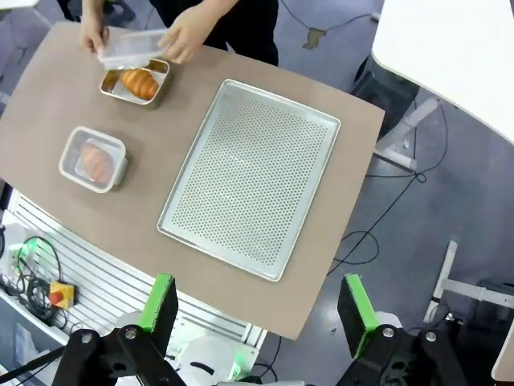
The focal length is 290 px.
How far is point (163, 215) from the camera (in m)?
0.656
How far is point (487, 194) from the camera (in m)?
1.482
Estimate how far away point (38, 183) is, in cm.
69.3
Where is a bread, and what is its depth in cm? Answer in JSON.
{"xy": [140, 83], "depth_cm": 66.2}
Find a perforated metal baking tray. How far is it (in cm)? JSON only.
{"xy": [249, 177], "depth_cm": 66.3}
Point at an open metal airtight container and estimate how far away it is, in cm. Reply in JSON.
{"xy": [112, 88], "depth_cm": 70.6}
